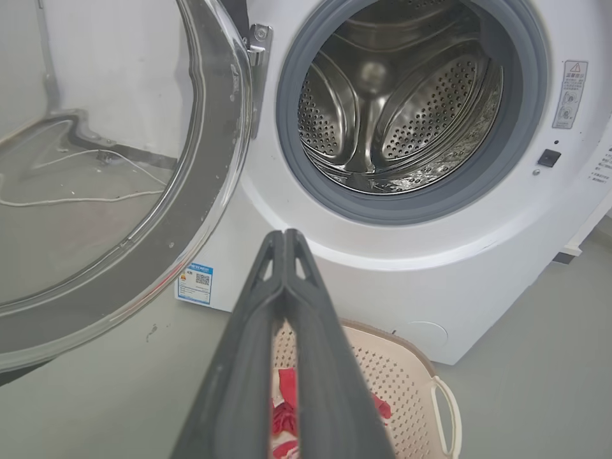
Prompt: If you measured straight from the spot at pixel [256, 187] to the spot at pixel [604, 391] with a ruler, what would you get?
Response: roughly 95.8 cm

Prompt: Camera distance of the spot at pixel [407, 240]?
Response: roughly 52.6 cm

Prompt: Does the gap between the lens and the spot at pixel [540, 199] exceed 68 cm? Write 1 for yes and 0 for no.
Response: 0

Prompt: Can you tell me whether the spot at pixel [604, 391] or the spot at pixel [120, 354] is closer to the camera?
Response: the spot at pixel [120, 354]

